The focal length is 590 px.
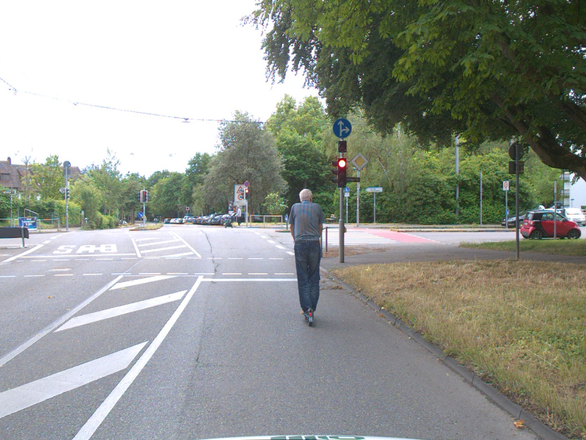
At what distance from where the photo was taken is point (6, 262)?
1909cm

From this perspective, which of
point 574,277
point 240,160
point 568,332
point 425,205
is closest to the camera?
point 568,332

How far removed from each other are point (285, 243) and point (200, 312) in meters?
18.5

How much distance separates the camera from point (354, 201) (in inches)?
2022

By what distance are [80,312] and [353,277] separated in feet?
19.1

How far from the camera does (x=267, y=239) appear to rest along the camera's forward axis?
98.8ft

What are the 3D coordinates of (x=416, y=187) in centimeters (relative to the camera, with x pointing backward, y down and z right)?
(-4876, -255, 1013)

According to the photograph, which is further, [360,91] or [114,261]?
[360,91]

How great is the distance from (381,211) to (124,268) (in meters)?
35.9

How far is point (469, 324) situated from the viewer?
714 cm

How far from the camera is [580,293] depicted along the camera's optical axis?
8.30m

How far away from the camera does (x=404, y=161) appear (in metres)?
49.0

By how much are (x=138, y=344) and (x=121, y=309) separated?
2.81 metres

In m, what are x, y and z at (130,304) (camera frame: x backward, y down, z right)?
(-10.09, 1.38, -2.77)

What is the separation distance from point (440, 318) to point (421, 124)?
51.8 feet

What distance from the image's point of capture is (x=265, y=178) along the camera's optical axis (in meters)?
61.4

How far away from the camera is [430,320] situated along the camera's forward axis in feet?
24.7

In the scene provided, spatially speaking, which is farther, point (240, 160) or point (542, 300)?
point (240, 160)

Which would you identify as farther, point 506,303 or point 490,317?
point 506,303

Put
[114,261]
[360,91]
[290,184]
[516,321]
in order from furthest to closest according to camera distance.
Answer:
[290,184], [360,91], [114,261], [516,321]

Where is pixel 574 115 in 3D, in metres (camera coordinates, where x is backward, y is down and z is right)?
(-18.98, -3.19, 8.98)

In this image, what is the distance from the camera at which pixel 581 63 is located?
10.7m

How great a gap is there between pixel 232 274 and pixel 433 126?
10.7m
